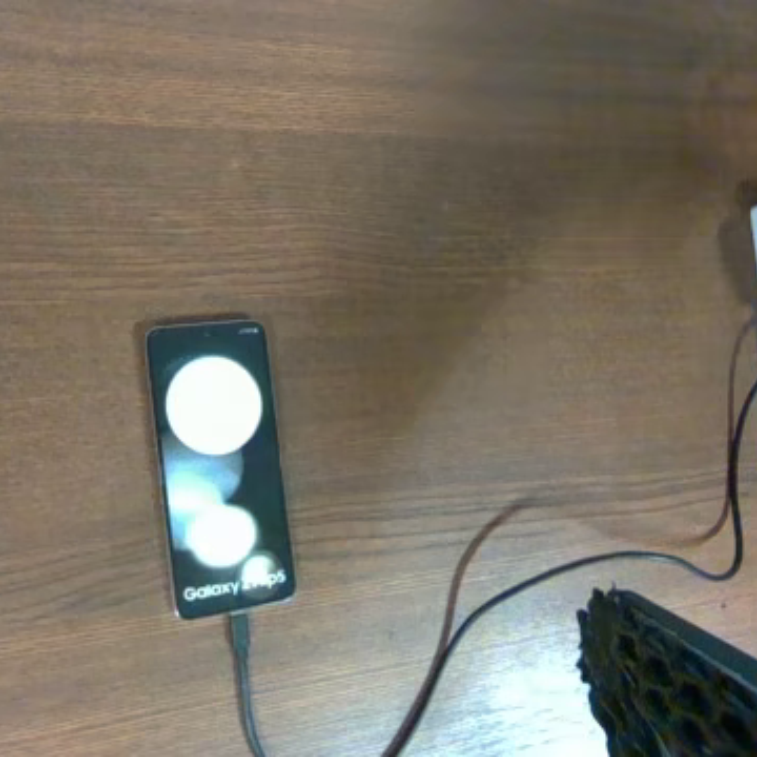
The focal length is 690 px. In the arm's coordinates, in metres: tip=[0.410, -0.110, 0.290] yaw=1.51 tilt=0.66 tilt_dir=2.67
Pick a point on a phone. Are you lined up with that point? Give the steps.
Phone: pixel (221, 482)
Where the gripper would land if it went straight down: (117, 512)
Offset right in the picture ≈ 0.057 m
Offset up in the picture ≈ 0.017 m
Picture right, in the arm's axes = (cos(yaw), sin(yaw)) = (cos(1.51), sin(1.51)) = (0.061, 0.998)
Picture up, in the arm's axes = (-sin(yaw), cos(yaw)) = (-0.998, 0.061)
Move = offset right × picture right + offset up × picture up = 0.057 × (0.061, 0.998) + 0.017 × (-0.998, 0.061) = (-0.013, 0.058) m
Target = tip + move = (0.410, -0.110) + (-0.013, 0.058) = (0.397, -0.052) m
Distance to move = √((-0.013)² + 0.058²) = 0.059 m
Lined up (within 0.02 m)? 0.059 ≥ 0.02, so no
